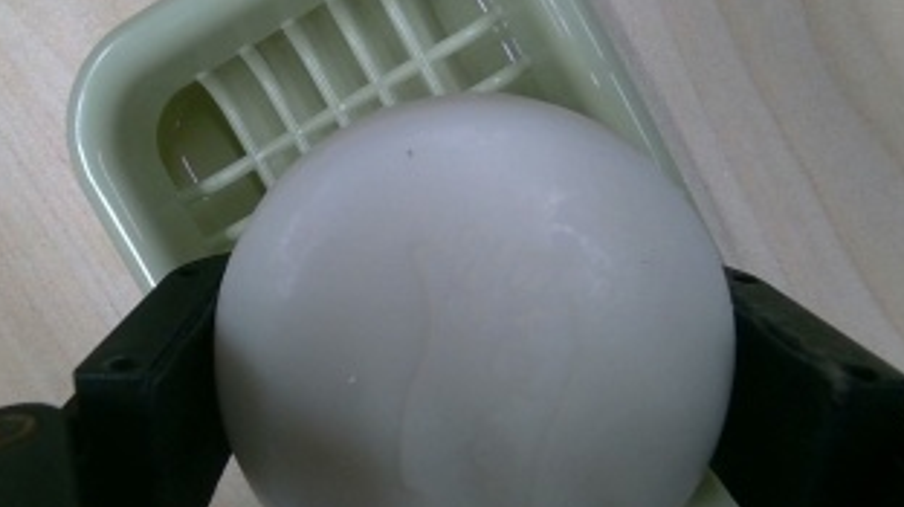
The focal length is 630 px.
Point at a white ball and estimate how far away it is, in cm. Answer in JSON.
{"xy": [473, 346], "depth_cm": 6.8}
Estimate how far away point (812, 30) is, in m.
0.124
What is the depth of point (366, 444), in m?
0.071
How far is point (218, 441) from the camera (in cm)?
8.4
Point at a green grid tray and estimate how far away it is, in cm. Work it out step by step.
Pixel: (128, 85)
Edges: (72, 125), (595, 21)
Span in pixels = √((595 − 72)² + (125 − 21)²) = 533 px
Real span ≈ 8.3 cm
Distance = focal length × real span / span in pixels = 630 × 8.3 / 533 = 9.8 cm
